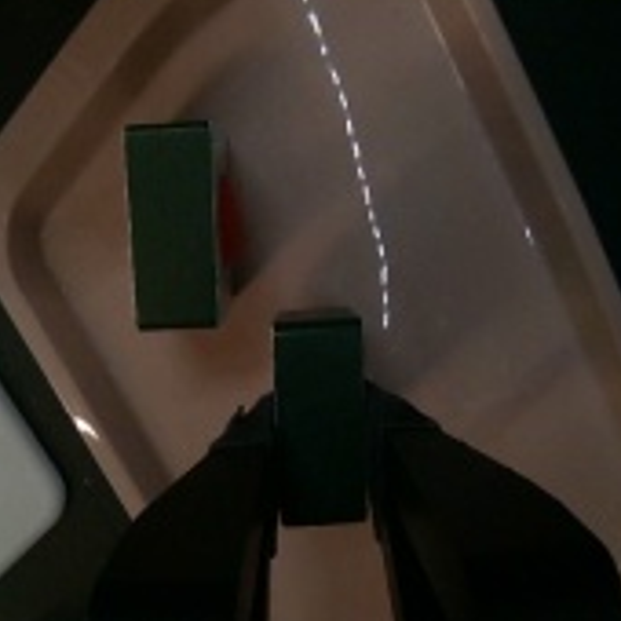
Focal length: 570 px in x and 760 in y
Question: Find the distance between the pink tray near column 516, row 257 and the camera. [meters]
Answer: Roughly 0.175 m.

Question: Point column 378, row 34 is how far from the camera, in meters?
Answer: Roughly 0.166 m.

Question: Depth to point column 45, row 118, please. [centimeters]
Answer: Roughly 15.7 cm.

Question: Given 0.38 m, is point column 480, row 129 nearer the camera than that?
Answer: Yep.

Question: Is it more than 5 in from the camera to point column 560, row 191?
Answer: Yep.

